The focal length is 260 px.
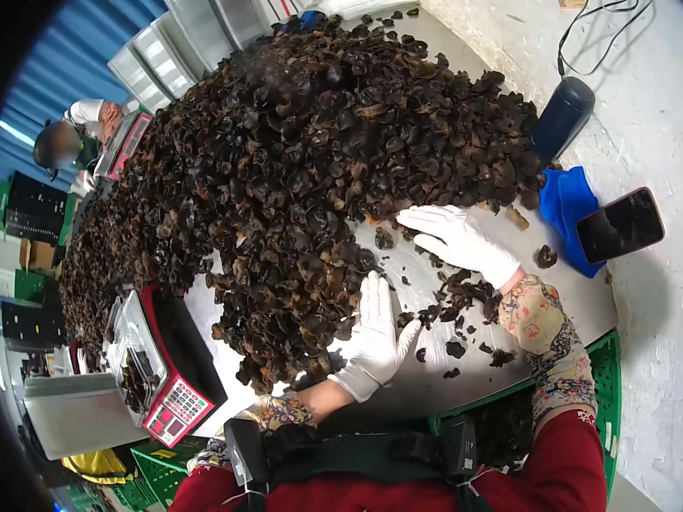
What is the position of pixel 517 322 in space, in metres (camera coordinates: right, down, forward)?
(0.235, 0.091, 0.287)

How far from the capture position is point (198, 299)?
20.49 inches

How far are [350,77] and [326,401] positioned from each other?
0.493 meters

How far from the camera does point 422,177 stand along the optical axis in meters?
0.380

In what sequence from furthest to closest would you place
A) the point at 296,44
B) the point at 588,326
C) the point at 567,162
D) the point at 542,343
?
the point at 296,44
the point at 567,162
the point at 588,326
the point at 542,343

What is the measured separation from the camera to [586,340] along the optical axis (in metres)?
0.274

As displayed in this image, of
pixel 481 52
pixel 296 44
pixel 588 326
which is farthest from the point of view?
pixel 296 44

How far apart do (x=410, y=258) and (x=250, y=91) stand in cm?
37.4

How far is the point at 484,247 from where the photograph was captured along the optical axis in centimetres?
31.9

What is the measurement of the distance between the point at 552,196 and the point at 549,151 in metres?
0.101

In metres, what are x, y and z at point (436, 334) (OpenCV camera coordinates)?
(0.140, 0.118, 0.359)

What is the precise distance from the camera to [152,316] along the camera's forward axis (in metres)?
0.449

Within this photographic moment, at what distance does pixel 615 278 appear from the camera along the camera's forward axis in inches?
10.21

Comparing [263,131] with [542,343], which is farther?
[263,131]

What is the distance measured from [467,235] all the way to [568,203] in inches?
7.55

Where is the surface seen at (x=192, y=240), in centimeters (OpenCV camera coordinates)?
(-32.4, -3.3, 50.2)

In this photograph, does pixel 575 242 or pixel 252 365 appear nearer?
pixel 575 242

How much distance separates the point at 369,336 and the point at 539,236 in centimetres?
31.5

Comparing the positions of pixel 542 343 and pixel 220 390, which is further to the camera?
pixel 220 390

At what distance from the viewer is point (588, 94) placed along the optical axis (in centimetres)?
18.0

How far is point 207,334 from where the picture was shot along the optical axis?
48.9 centimetres

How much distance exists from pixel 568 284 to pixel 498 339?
0.153 metres

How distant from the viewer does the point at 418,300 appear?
1.241 ft
